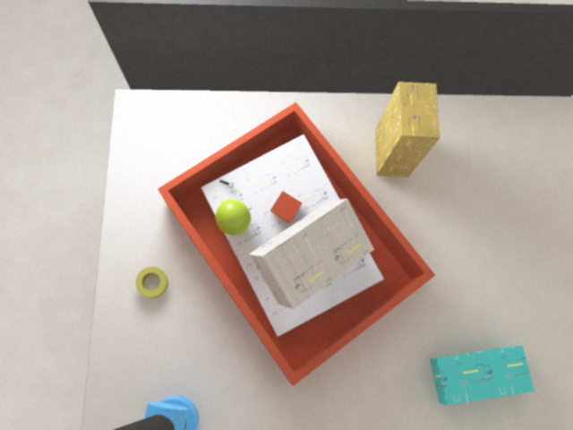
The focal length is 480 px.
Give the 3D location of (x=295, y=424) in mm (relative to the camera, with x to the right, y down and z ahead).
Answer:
(14, 350, 806)

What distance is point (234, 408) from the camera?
808mm

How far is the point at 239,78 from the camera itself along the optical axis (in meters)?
1.079

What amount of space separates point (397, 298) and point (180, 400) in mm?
390

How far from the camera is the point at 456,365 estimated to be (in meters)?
0.810

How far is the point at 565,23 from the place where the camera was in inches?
36.02

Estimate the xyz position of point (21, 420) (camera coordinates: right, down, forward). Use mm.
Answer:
(-794, 615, 1440)

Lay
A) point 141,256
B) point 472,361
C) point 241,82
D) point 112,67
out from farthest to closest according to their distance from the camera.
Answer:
point 112,67
point 241,82
point 141,256
point 472,361

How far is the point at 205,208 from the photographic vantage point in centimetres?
90.3

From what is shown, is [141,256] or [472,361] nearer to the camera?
[472,361]

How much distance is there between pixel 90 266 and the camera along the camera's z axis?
5.187 feet

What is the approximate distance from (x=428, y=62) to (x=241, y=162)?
46.1 centimetres

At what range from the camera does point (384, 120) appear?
89.2cm

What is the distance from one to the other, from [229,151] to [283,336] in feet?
1.116

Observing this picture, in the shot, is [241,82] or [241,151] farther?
[241,82]

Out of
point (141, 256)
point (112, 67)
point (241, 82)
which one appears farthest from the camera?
point (112, 67)

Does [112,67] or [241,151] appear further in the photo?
[112,67]

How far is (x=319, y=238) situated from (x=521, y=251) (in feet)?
1.400

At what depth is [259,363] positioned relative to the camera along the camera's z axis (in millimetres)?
831

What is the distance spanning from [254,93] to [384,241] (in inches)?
15.59

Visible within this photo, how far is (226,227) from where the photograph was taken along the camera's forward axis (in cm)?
80.7

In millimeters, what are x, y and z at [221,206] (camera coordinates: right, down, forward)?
(-110, -14, 812)

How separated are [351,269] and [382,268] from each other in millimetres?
76
